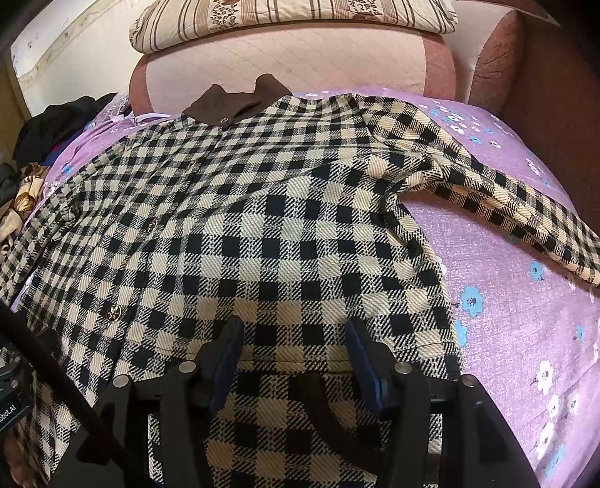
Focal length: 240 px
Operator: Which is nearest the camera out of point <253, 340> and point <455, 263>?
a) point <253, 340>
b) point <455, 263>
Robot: a
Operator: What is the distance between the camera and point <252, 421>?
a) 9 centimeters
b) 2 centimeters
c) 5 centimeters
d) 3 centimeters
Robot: a
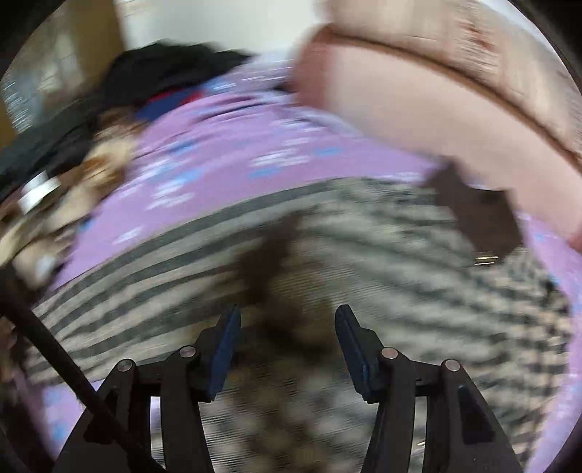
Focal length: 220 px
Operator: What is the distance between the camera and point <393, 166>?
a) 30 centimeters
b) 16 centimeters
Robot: a
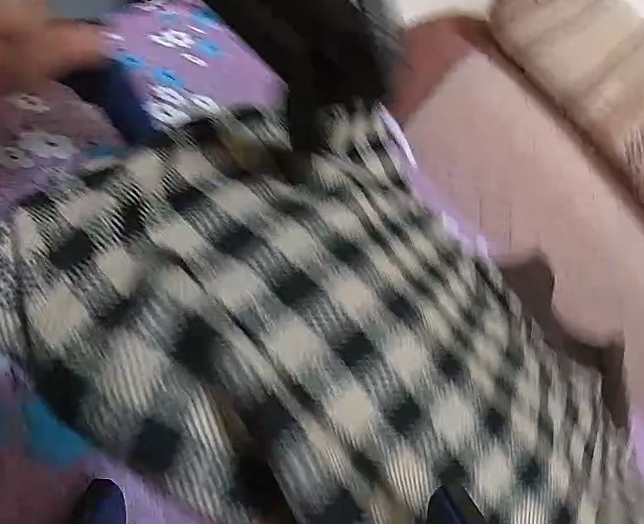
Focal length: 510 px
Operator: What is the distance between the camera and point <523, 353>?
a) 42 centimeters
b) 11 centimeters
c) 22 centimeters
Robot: c
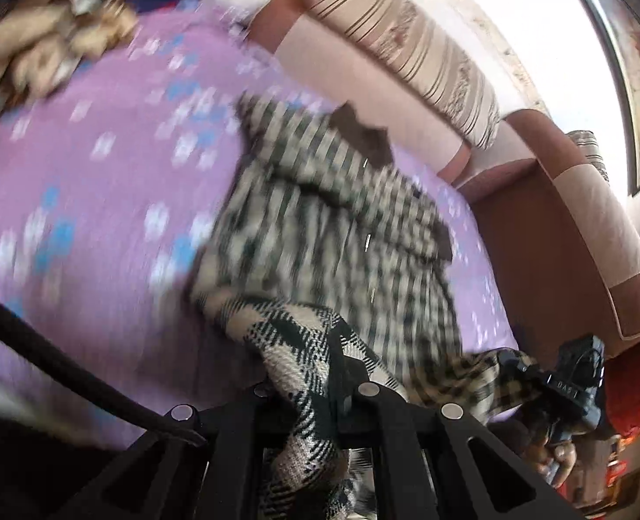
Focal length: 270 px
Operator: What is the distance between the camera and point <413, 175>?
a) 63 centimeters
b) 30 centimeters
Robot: a
